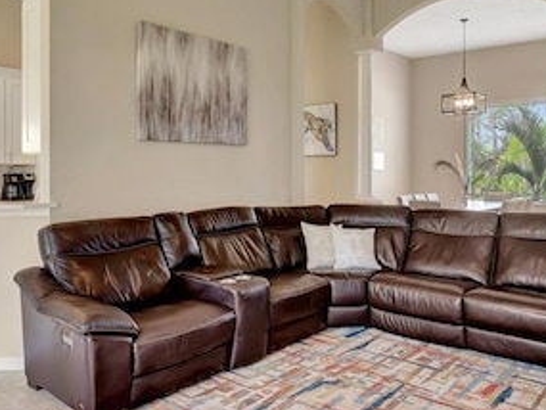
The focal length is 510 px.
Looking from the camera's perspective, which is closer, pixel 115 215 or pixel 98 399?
pixel 98 399

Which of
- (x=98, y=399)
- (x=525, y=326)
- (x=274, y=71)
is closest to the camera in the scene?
(x=98, y=399)

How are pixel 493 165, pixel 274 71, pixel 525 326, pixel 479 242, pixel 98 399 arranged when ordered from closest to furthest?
pixel 98 399
pixel 525 326
pixel 479 242
pixel 274 71
pixel 493 165

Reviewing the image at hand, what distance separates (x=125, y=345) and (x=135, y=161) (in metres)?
1.67

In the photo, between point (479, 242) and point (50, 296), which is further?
point (479, 242)

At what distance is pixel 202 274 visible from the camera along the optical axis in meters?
3.62

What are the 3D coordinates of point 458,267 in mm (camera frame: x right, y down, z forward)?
(1516, 495, 4259)

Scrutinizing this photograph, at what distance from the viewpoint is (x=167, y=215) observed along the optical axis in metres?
3.95

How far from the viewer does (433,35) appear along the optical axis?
321 inches

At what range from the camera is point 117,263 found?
339 cm

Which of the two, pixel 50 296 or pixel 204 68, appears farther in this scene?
pixel 204 68

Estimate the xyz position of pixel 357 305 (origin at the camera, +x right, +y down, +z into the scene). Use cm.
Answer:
(68, 81, 427)

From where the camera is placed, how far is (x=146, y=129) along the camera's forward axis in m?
4.00

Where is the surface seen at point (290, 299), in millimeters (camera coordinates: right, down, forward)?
(120, 681, 3803)

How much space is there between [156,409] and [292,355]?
1.12 meters

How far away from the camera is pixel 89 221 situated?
346 cm

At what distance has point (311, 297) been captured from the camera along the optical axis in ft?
13.1

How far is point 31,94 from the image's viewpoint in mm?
3556

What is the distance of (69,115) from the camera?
11.5 ft

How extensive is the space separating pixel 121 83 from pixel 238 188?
1.58m

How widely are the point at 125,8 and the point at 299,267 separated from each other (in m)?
2.59

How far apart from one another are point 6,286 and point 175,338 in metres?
1.35

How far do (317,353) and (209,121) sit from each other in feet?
7.05
